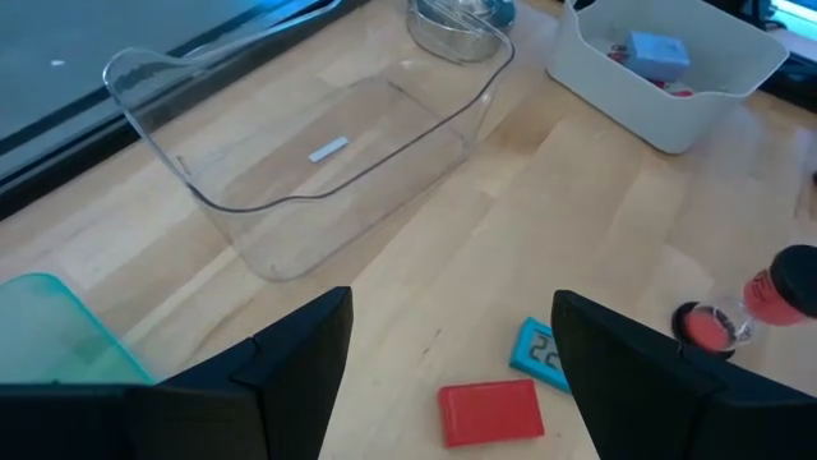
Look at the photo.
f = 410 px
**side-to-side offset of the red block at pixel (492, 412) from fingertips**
0.039 m right

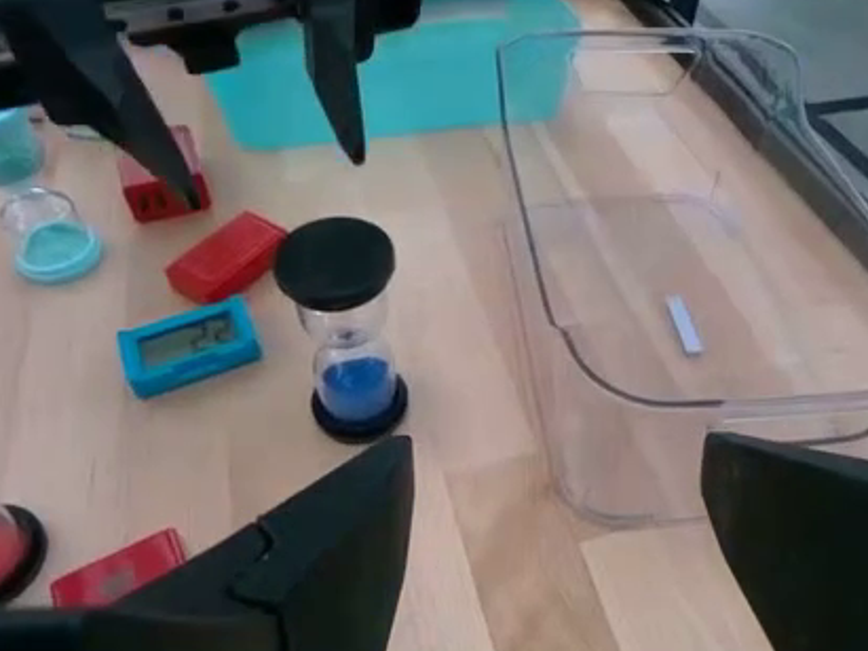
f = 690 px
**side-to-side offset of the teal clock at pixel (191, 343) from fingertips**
0.167 m left

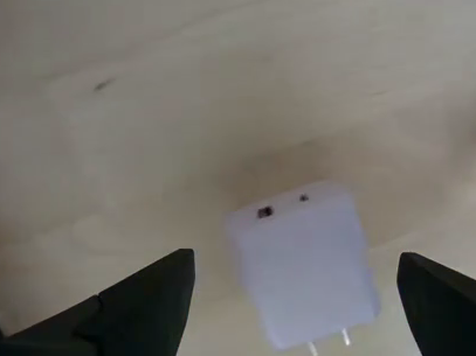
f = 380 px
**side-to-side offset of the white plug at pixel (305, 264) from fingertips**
0.004 m right

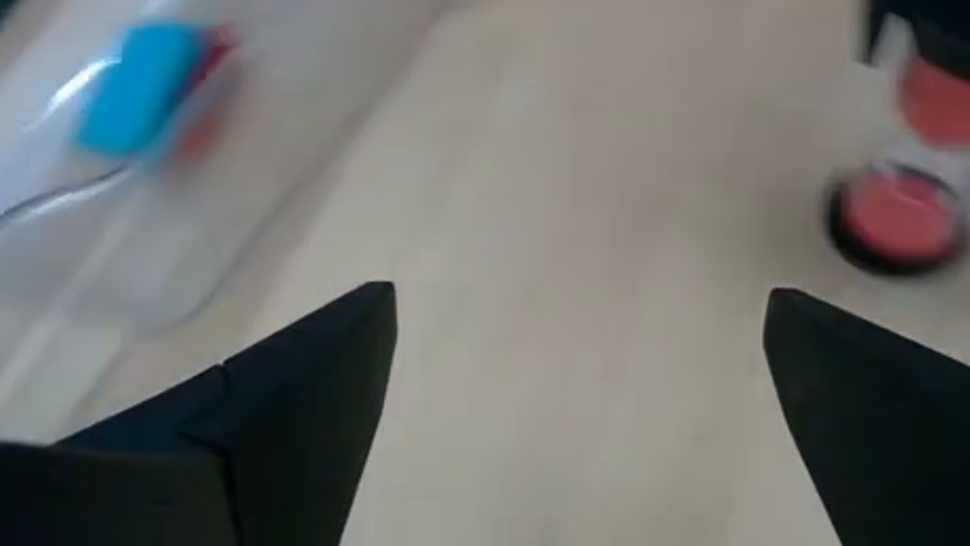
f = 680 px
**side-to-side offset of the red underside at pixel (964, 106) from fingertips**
0.091 m right

